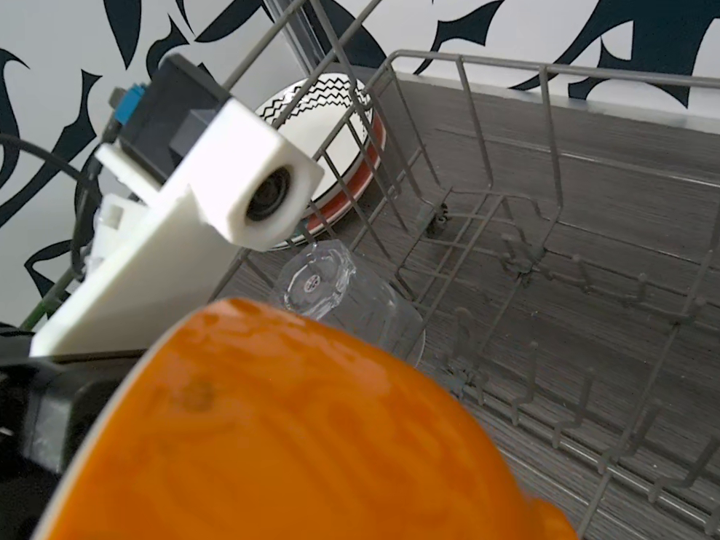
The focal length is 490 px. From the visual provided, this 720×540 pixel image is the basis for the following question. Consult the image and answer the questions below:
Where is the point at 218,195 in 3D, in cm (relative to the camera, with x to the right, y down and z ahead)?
(-3.7, -1.8, 13.4)

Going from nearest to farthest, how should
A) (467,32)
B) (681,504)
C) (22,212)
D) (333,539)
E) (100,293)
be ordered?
1. (333,539)
2. (100,293)
3. (681,504)
4. (467,32)
5. (22,212)

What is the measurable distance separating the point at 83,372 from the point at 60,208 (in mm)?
598

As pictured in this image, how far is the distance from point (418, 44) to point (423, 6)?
0.171ft

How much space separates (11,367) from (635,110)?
51.2 cm

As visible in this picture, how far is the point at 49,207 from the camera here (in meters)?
0.629

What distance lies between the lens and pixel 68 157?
2.055 feet

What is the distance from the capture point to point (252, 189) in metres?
0.134

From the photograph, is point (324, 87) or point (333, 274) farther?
point (324, 87)

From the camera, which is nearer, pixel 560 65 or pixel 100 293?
pixel 100 293

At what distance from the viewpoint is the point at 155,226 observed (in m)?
0.136

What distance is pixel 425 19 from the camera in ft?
1.932

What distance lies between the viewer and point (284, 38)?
760 mm

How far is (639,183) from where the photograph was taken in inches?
16.19

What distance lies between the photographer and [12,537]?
115 mm

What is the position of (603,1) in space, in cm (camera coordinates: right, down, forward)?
(21.9, -22.2, 43.1)

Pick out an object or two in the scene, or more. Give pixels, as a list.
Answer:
- clear glass (330, 293)

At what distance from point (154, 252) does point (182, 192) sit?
18 millimetres
